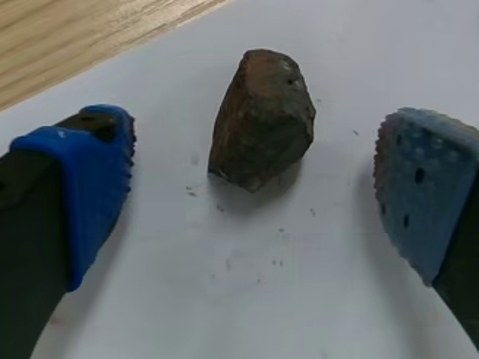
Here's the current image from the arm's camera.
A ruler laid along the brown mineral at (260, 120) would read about 27 millimeters.
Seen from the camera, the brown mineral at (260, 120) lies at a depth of 107 millimeters.
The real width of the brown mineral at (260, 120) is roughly 19 millimeters.
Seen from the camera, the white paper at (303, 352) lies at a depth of 119 millimeters.
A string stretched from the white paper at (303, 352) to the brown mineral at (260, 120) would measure 50 millimeters.
